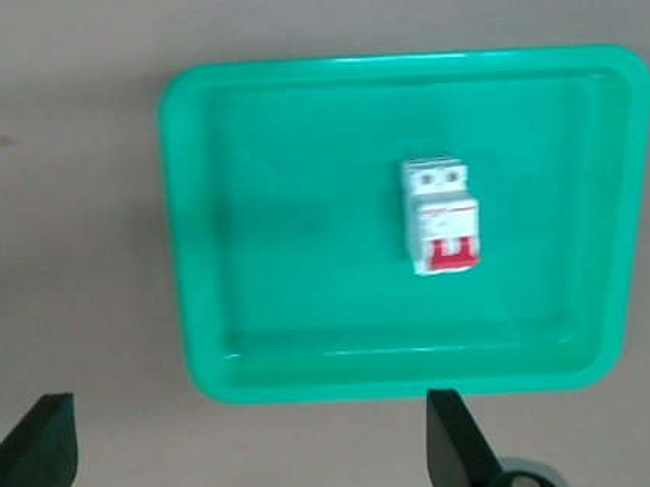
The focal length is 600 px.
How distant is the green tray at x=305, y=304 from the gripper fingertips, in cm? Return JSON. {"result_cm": 31.5}
